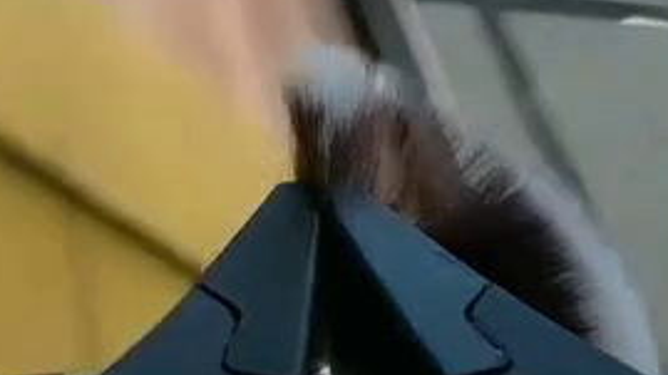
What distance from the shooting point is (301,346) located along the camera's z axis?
0.221 ft

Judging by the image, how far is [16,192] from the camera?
255 mm

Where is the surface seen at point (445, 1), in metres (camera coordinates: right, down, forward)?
(0.257, -0.434, 1.875)

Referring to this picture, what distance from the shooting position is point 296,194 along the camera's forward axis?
0.339ft

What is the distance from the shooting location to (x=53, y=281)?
0.815ft

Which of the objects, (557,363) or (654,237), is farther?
(654,237)

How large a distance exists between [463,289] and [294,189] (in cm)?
3.3

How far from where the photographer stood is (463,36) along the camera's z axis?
184.3cm

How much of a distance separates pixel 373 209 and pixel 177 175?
0.644ft

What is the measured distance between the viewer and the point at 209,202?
0.943ft

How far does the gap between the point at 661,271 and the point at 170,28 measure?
5.407 ft

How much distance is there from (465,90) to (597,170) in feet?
1.129

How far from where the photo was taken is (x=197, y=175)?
290 millimetres

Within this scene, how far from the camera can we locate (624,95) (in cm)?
201.3

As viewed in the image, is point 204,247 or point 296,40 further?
point 296,40

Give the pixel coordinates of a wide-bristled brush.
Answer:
[460,207]

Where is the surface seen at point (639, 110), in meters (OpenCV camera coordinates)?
(0.732, -0.191, 2.016)

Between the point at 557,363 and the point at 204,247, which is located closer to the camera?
the point at 557,363
